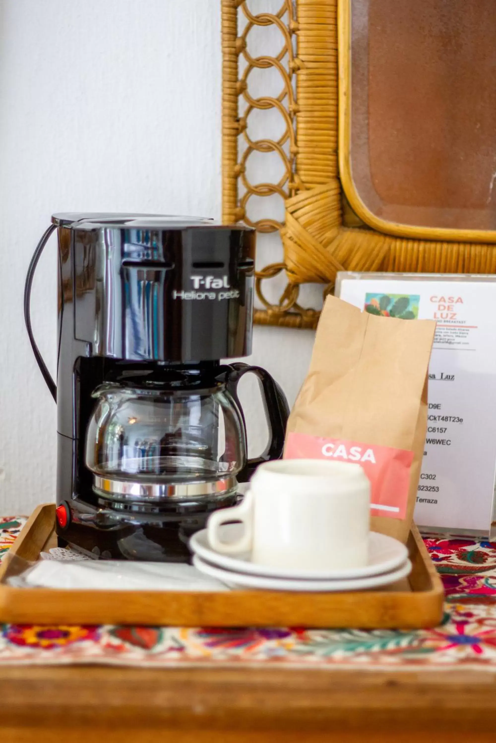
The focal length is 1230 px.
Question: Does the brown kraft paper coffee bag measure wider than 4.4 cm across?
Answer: Yes

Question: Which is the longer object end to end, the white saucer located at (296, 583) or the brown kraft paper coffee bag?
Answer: The brown kraft paper coffee bag

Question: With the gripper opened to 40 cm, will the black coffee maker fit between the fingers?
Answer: Yes

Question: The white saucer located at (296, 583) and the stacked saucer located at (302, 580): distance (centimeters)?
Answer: Around 0.6 cm

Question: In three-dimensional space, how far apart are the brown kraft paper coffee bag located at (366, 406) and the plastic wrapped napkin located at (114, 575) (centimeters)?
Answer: Around 23.2 cm

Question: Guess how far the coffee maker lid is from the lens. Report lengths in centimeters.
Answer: Around 90.3 cm

